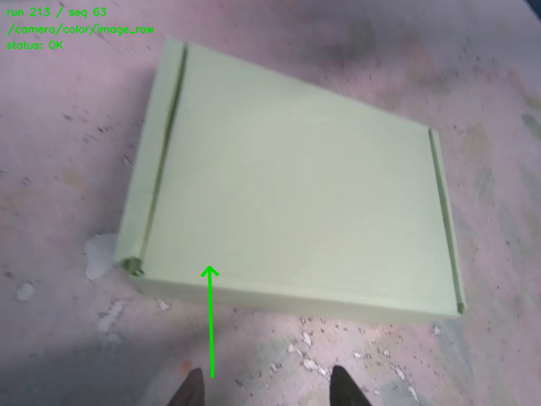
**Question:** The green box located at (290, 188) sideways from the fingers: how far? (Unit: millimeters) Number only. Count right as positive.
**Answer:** 12

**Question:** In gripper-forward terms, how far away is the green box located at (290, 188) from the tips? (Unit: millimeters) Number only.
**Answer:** 51

